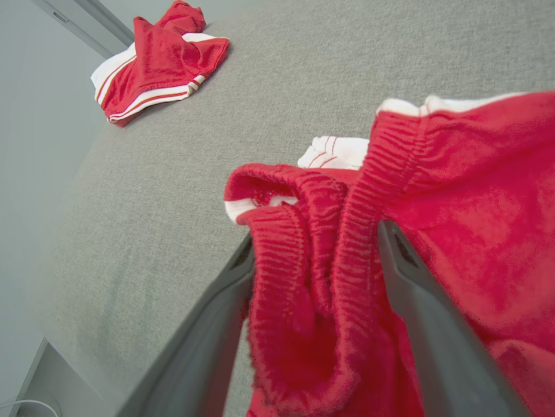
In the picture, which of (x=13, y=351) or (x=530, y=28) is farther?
(x=13, y=351)

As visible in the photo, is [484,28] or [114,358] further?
[114,358]

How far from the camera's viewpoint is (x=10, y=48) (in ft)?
2.645

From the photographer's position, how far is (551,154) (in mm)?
97

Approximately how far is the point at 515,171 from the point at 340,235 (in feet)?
0.246

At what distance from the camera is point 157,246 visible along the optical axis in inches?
10.21

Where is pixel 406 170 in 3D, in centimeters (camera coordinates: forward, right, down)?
(10.4, 4.9, -1.4)

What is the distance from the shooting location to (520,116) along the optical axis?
0.298ft

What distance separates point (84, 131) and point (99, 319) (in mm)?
886

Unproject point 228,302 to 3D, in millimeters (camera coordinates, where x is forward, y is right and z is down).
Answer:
(77, -13, 25)

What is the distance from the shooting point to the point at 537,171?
0.099 metres

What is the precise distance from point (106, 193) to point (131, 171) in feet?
0.166

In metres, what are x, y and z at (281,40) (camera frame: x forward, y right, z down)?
(0.281, 0.004, -0.166)

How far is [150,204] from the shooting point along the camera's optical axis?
290 mm

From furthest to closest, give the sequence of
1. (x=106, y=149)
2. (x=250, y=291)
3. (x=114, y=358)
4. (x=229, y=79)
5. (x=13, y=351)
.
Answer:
1. (x=13, y=351)
2. (x=106, y=149)
3. (x=229, y=79)
4. (x=114, y=358)
5. (x=250, y=291)

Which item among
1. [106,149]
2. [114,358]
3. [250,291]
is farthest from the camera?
[106,149]

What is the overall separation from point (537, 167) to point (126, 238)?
0.319m

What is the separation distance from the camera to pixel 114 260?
29.6 cm

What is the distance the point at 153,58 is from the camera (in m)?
0.339

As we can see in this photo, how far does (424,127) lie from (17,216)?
3.712 feet

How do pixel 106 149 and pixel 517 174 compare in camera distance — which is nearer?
pixel 517 174

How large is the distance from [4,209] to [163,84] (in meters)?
0.840

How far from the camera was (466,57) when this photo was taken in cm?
15.6
